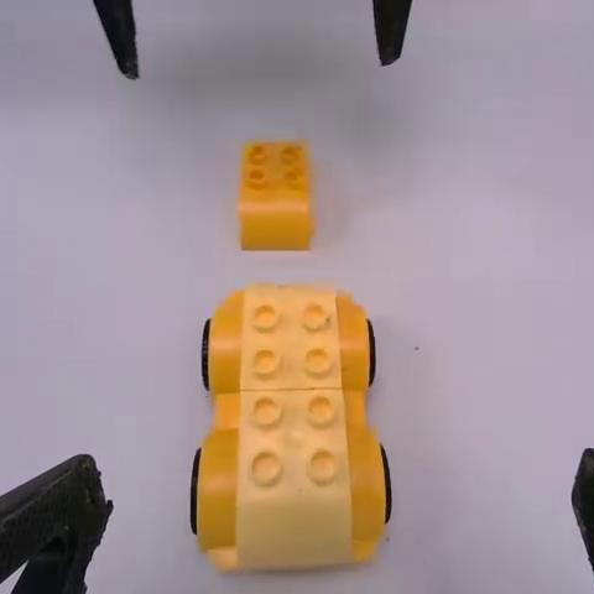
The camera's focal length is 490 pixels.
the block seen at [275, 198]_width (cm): 3.1
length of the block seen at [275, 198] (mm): 52
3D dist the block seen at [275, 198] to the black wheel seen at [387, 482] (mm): 126
